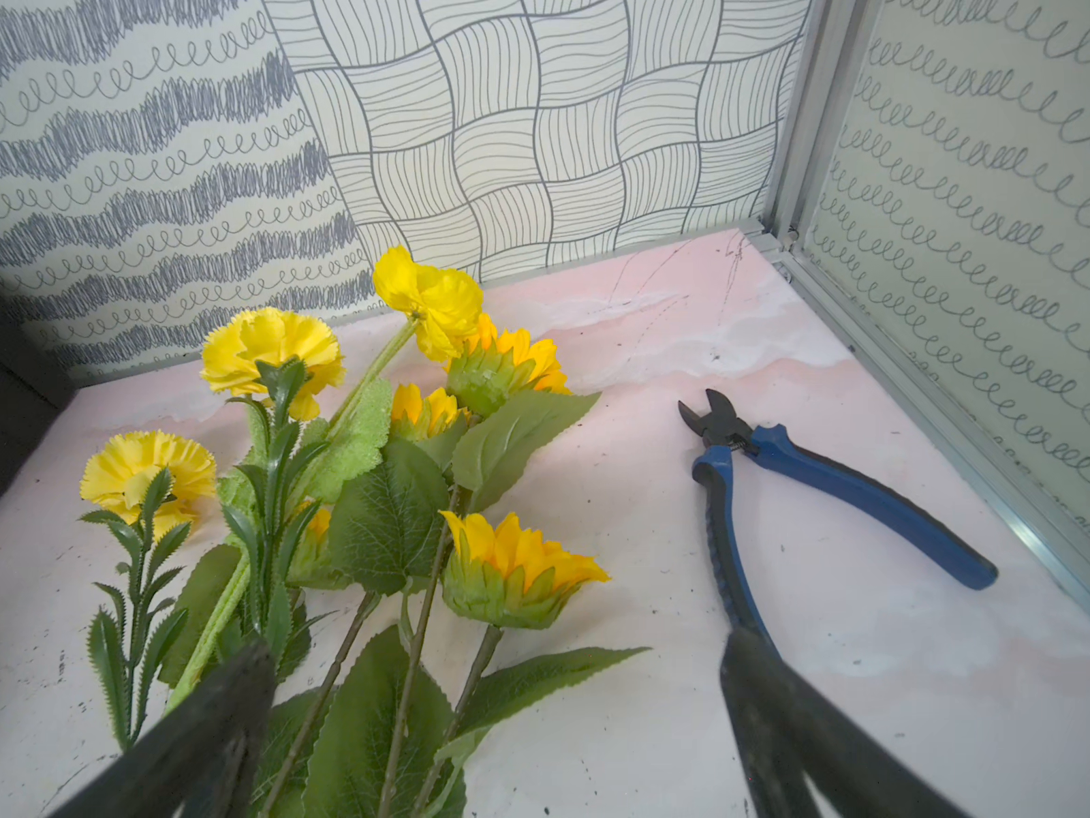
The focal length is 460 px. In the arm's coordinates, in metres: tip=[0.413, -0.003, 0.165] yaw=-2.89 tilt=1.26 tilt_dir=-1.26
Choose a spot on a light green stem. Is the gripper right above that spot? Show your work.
Light green stem: pixel (231, 594)
Spot straight below the gripper: (552, 781)
Gap right in the picture ~ -0.135 m
Gap up in the picture ~ 0.056 m
Picture right, in the arm's axes = (cos(yaw), sin(yaw)) = (cos(-2.89), sin(-2.89)) = (-0.969, -0.249)
Picture up, in the arm's axes = (-sin(yaw), cos(yaw)) = (0.249, -0.969)
Move = gap right * picture right + gap up * picture up = -0.135 * (-0.969, -0.249) + 0.056 * (0.249, -0.969) = (0.145, -0.021) m
New position = tip + move = (0.413, -0.003) + (0.145, -0.021) = (0.558, -0.024) m
Length of the move = sqrt(0.145**2 + (-0.021)**2) = 0.147 m
Lined up (within 0.02 m)? 0.147 >= 0.02, so no
